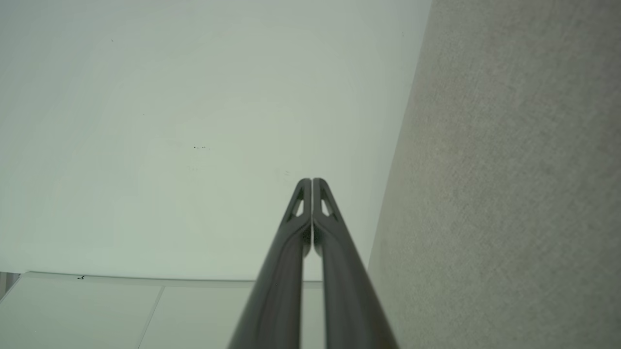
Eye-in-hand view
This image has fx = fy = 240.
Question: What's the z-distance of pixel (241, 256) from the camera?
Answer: 0.89 meters

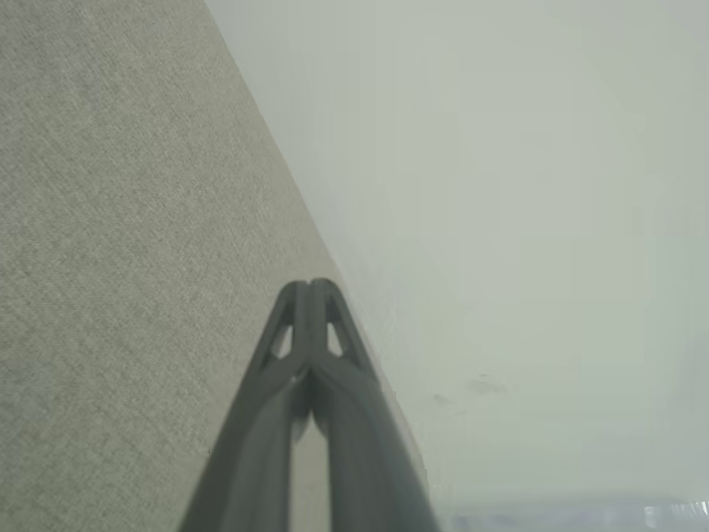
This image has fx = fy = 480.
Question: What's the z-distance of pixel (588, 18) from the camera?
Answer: 0.55 meters

